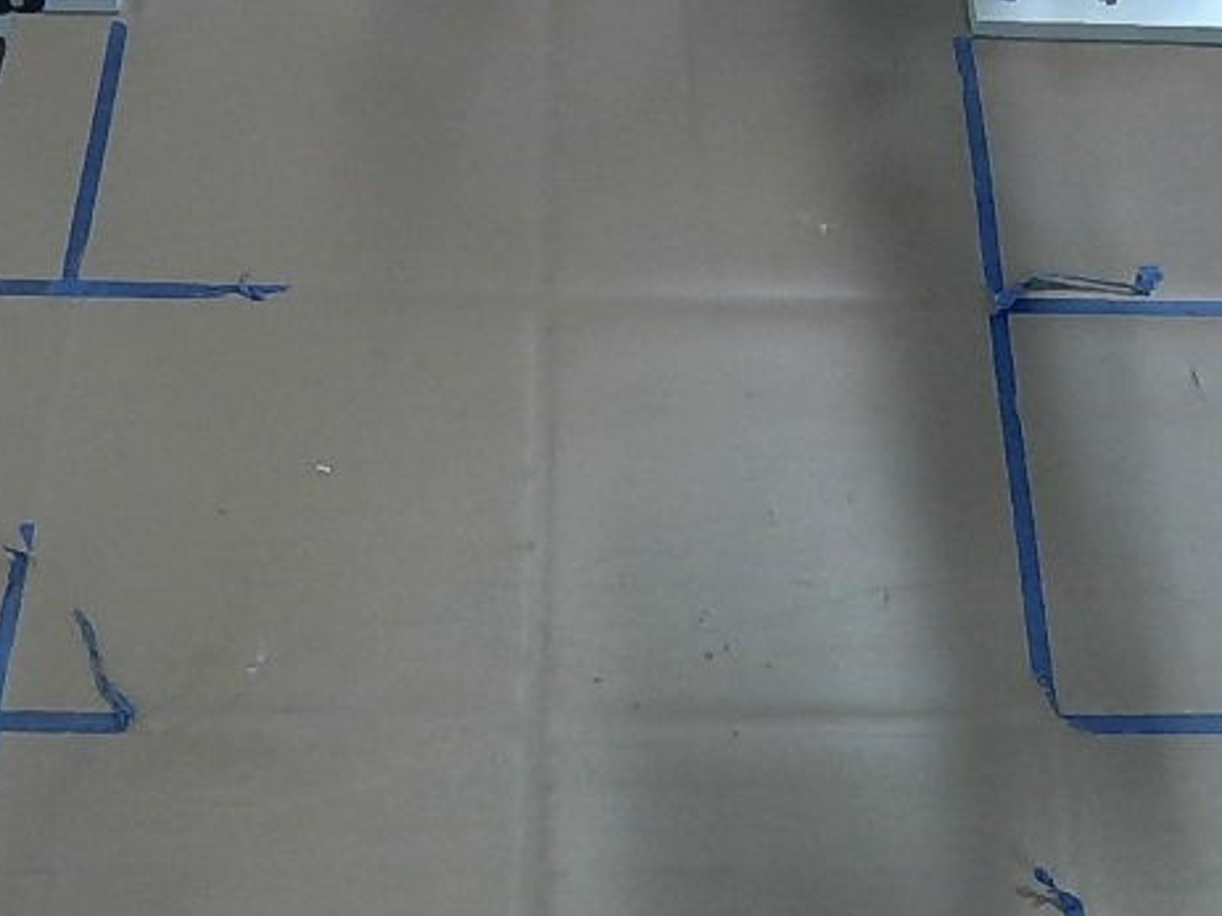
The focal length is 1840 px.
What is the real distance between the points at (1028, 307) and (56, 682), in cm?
52.7
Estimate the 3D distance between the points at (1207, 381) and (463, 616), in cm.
40.7
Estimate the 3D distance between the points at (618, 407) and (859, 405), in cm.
12.3
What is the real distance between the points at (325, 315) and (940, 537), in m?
0.339
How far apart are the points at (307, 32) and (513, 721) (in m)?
0.436
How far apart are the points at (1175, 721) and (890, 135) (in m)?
0.367
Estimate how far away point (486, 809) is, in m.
0.832
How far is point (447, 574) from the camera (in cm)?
88.7
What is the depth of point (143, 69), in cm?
103.5
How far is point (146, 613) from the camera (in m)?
0.870
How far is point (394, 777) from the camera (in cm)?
83.7
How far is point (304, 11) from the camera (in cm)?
105.6
